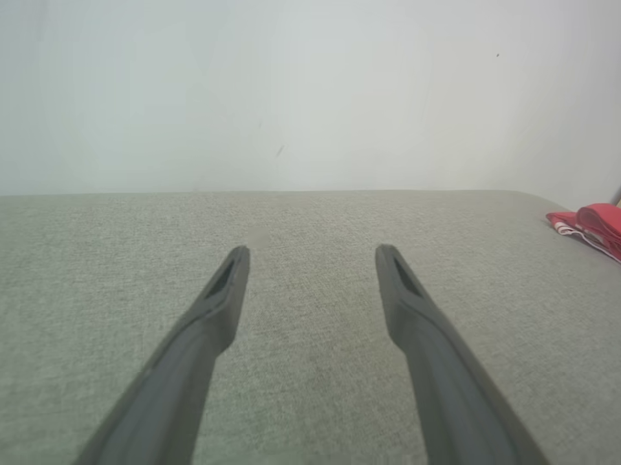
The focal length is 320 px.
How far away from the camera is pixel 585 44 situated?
0.595 meters

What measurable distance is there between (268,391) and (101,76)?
386 mm

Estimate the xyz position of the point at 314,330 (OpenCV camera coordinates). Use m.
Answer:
(0.002, 0.050, 0.157)

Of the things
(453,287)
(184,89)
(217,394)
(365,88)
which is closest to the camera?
(217,394)

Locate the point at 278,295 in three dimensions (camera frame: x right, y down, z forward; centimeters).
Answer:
(-1.8, 3.6, 17.5)

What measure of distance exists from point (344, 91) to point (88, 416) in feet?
1.550

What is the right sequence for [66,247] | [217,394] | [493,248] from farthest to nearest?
[493,248], [66,247], [217,394]

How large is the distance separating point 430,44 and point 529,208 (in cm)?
28.8

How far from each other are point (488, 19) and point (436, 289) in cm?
51.8

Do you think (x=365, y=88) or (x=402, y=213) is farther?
(x=365, y=88)

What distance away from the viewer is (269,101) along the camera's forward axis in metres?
0.433

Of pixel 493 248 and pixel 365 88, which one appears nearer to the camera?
pixel 493 248

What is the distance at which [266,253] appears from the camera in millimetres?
211

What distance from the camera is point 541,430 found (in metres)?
0.133

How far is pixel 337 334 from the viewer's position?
6.23 inches

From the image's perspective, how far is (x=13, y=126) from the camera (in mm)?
329

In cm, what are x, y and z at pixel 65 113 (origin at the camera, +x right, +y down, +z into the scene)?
(-27.4, -13.3, 34.4)

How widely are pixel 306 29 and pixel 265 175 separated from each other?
20.2 centimetres

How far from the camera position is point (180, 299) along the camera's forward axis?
0.521 feet

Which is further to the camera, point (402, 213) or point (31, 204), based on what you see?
point (402, 213)

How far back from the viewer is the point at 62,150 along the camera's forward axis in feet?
1.181

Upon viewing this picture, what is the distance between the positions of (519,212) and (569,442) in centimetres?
33.9

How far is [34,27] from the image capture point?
0.300 m
